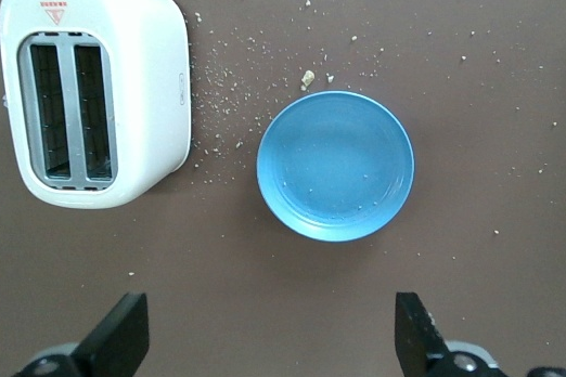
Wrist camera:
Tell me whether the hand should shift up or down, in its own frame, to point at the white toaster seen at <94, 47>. It's up in the gripper's frame.
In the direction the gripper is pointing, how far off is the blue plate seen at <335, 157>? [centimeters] 38 centimeters.
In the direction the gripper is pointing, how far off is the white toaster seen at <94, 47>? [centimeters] 24 centimeters.
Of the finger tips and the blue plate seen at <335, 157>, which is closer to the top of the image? The blue plate seen at <335, 157> is closer to the top edge than the finger tips.
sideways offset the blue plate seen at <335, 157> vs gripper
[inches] Something like 2 inches to the right.
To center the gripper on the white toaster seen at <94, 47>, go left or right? For the white toaster seen at <94, 47>, it's left.
